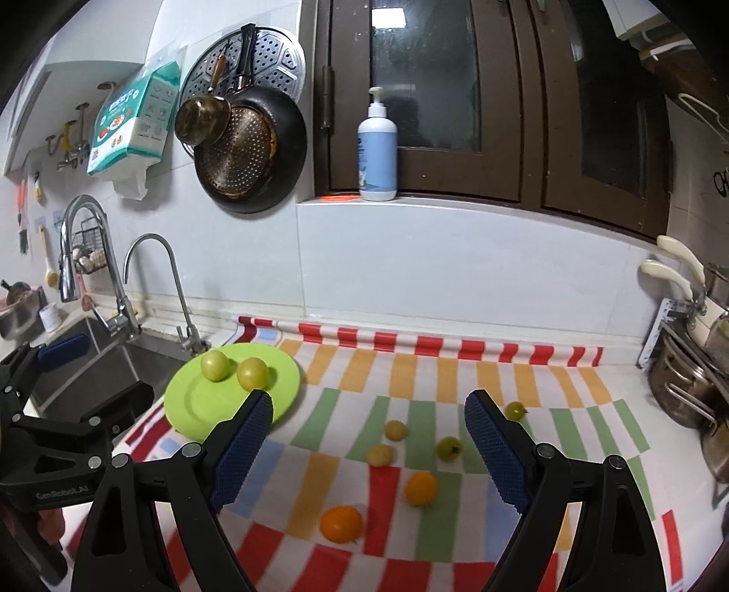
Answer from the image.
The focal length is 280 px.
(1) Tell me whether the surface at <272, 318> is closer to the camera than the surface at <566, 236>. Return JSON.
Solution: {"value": false}
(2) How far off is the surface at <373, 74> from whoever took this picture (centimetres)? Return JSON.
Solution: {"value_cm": 36.1}
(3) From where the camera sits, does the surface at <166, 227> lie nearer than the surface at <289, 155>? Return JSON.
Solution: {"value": false}
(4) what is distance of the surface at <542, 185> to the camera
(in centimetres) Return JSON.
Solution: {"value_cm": 38.6}
